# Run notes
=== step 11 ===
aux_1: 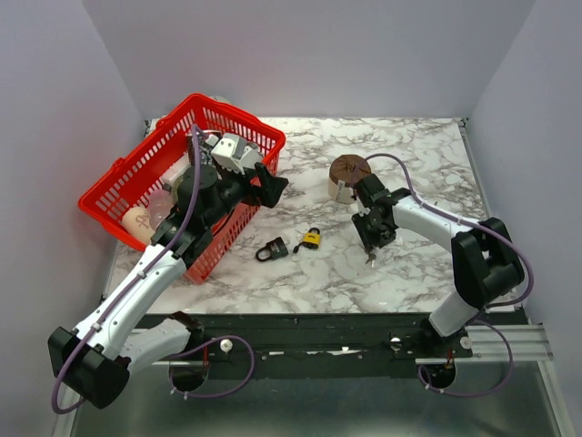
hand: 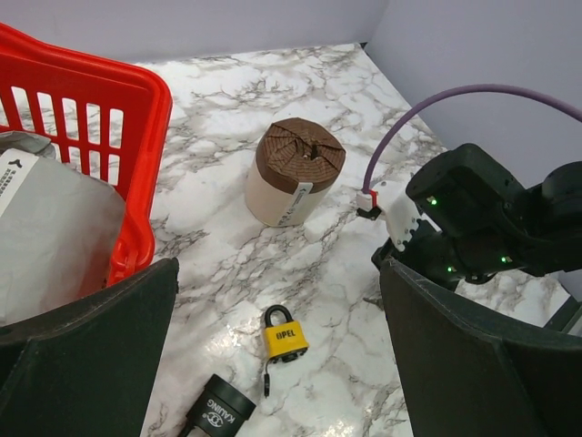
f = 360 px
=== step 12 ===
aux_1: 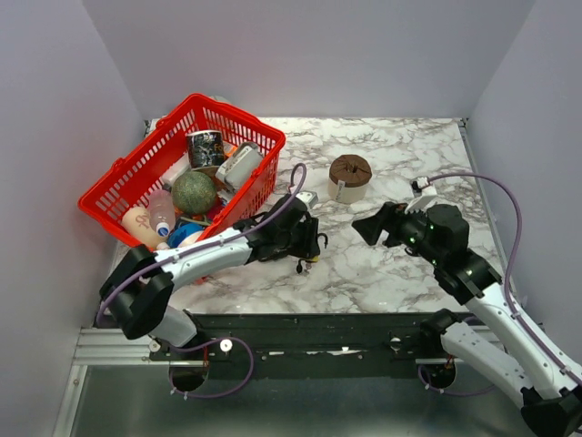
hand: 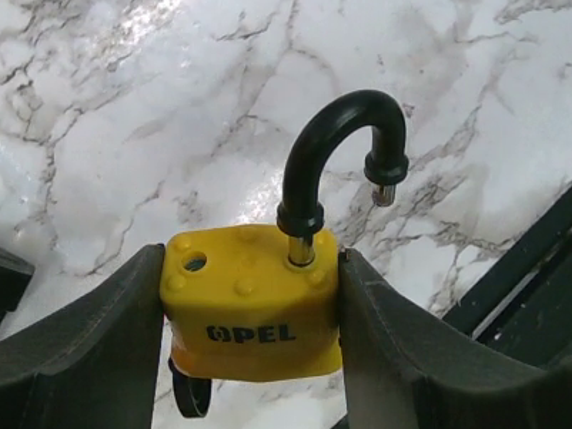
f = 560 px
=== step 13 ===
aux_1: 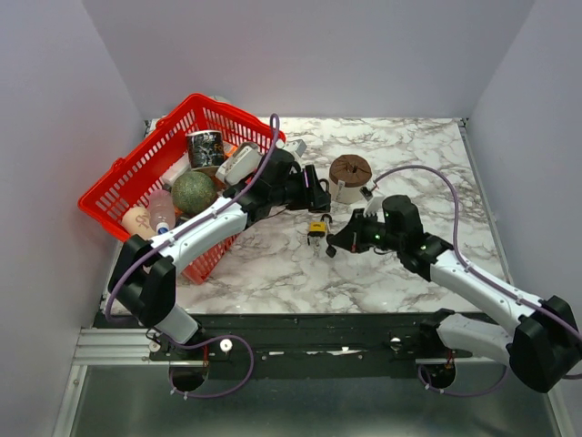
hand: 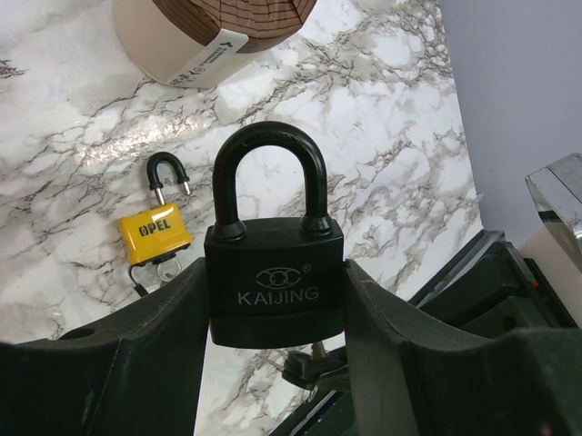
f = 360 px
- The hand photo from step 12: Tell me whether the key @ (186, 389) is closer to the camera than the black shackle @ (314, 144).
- nope
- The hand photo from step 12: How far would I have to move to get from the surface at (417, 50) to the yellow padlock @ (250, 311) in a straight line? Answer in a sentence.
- As the crow flies, the surface at (417, 50) to the yellow padlock @ (250, 311) is 219 mm.
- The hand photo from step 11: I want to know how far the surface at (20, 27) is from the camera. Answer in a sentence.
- Seen from the camera, the surface at (20, 27) lies at a depth of 455 mm.
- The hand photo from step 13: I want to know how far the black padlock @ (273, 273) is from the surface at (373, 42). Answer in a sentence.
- Going straight from the black padlock @ (273, 273) to the surface at (373, 42) covers 413 mm.
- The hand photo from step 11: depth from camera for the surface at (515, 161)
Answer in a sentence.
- The camera is separated from the surface at (515, 161) by 696 mm.
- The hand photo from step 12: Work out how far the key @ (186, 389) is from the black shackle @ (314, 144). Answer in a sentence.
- The black shackle @ (314, 144) lies at a distance from the key @ (186, 389) of about 96 mm.
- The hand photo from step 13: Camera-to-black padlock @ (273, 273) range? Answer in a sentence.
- Relative to the camera, the black padlock @ (273, 273) sits at a depth of 130 mm.
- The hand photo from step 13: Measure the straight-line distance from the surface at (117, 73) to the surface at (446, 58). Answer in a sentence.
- The segment joining the surface at (117, 73) and the surface at (446, 58) has a length of 489 mm.
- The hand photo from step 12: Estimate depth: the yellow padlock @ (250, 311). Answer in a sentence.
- The distance from the camera to the yellow padlock @ (250, 311) is 131 mm.
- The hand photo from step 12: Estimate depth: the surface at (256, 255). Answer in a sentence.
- From the lens, the surface at (256, 255) is about 138 mm away.
